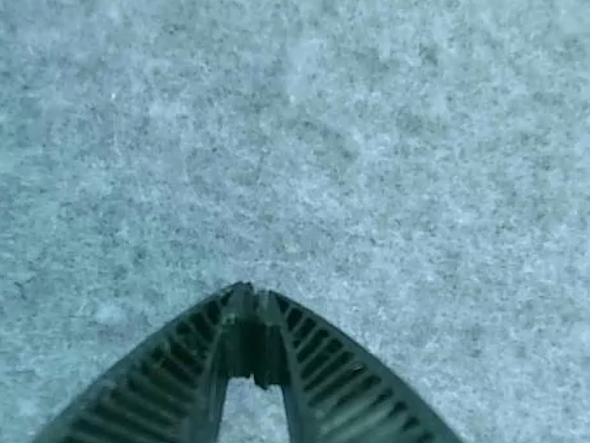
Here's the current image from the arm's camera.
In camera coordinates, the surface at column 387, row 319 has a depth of 5.8 inches.
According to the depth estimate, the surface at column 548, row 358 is 5.8 inches from the camera.
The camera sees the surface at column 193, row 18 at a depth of 6.0 inches.
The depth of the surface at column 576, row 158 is 6.1 inches.
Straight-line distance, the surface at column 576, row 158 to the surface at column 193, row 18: 4.3 inches.
